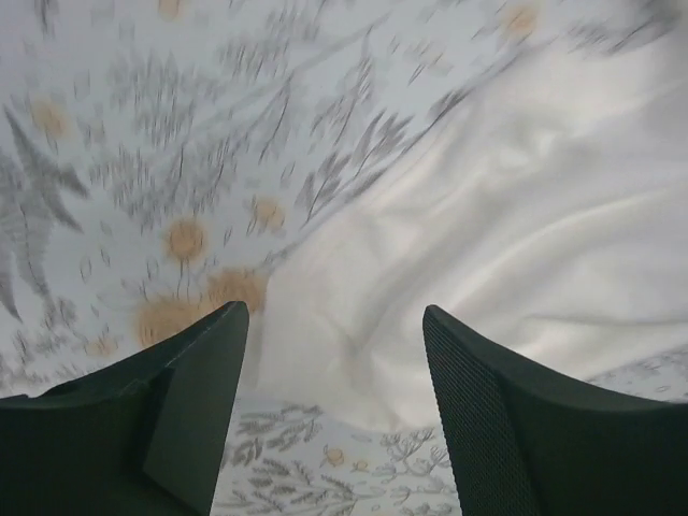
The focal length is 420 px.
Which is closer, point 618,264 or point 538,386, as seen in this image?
point 538,386

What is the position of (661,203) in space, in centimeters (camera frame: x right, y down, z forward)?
(17.4, -3.1, 22.2)

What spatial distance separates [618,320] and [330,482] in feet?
0.678

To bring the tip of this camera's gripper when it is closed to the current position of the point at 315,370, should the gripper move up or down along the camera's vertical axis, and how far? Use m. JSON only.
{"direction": "down", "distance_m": 0.046}

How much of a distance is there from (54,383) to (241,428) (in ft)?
0.366

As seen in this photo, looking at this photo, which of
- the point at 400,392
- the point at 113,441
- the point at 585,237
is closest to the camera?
the point at 113,441

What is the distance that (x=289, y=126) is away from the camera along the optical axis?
19.9 cm

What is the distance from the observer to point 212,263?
22.2cm

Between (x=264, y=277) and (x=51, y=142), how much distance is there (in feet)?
0.393

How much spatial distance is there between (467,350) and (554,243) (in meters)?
0.159

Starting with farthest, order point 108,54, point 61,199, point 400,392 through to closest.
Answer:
point 400,392 → point 61,199 → point 108,54

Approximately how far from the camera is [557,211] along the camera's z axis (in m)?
0.221

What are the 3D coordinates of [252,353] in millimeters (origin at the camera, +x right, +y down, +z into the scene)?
(-48, 52, 242)

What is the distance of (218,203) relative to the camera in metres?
0.211

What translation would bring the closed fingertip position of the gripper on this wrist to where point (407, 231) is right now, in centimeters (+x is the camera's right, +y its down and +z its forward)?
(3.9, -3.4, 7.1)

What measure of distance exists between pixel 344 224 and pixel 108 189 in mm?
118

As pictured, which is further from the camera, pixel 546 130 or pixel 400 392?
pixel 400 392

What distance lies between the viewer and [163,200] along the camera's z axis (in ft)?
0.684

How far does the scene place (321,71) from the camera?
19.1 centimetres

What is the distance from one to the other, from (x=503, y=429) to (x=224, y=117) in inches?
6.91

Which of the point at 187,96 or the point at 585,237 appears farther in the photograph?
the point at 585,237

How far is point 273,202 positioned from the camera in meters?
0.212

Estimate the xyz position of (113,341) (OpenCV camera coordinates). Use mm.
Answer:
(-125, 45, 235)

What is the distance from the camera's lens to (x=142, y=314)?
0.230 m

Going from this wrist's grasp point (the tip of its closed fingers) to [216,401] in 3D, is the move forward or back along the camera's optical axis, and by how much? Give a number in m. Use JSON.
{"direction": "back", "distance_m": 0.034}

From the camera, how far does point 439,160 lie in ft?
0.684

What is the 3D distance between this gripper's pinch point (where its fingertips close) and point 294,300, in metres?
0.085
